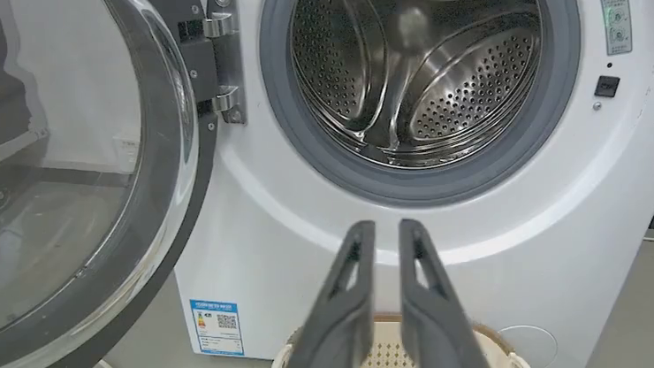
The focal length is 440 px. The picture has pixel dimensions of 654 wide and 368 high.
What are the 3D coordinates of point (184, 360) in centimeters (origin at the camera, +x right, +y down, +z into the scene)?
(-22.9, 28.6, 72.6)

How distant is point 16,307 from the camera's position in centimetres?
35.1

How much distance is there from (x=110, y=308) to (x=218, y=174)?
238 mm

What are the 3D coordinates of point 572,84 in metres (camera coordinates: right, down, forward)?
(0.261, -0.108, 0.434)

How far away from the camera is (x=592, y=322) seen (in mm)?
548

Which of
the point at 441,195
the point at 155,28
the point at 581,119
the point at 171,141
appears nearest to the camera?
the point at 155,28

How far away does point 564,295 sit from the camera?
0.534 m

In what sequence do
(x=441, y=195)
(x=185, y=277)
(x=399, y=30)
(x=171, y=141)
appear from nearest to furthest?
(x=171, y=141)
(x=441, y=195)
(x=185, y=277)
(x=399, y=30)

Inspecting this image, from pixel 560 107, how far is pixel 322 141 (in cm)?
27.6

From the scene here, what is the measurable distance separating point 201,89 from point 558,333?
1.829ft

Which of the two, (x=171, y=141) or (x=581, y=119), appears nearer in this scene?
(x=171, y=141)

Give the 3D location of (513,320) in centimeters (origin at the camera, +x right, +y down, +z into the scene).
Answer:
(25.9, 19.3, 56.8)

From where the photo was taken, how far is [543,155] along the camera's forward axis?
18.74 inches

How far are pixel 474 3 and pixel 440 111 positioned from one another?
0.632 ft

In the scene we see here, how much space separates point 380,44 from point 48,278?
62.9cm

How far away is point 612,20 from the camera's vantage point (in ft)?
1.312

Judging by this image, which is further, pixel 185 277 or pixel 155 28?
pixel 185 277

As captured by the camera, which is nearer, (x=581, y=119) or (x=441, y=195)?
(x=581, y=119)

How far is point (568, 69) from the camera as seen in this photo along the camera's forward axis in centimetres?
42.9

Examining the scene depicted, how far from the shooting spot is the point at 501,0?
689mm

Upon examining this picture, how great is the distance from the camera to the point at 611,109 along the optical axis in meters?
0.436

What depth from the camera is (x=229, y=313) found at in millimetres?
645
